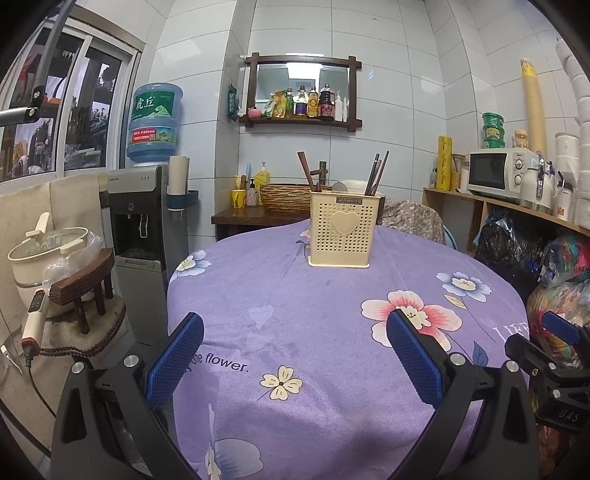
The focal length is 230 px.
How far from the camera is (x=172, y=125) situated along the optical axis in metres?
0.82

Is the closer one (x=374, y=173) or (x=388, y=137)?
(x=374, y=173)

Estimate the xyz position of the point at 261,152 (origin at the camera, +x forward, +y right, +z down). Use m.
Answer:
(1.362, -0.218, -0.613)

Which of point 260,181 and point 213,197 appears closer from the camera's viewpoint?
point 213,197

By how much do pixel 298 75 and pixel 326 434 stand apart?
5.520 feet

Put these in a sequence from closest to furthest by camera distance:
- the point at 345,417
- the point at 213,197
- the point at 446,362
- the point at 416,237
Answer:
the point at 446,362 < the point at 345,417 < the point at 416,237 < the point at 213,197

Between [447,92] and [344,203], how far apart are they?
1.62 m

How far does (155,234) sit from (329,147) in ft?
3.67

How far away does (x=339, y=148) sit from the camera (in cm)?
134.0

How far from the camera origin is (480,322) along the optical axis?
0.26 meters

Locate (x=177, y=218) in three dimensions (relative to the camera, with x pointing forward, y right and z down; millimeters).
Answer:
(902, -522, -130)

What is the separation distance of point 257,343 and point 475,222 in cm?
139.2

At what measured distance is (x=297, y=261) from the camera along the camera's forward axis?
19.41 inches

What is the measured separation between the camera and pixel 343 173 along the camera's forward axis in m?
1.39

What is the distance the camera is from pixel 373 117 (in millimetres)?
1260

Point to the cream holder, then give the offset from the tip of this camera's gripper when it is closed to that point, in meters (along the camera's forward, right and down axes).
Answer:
(339,234), offset (0.323, 0.090, -0.061)

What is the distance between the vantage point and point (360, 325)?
0.930 ft

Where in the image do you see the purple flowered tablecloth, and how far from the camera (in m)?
[295,302], 0.337 m

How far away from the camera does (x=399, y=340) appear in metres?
0.09
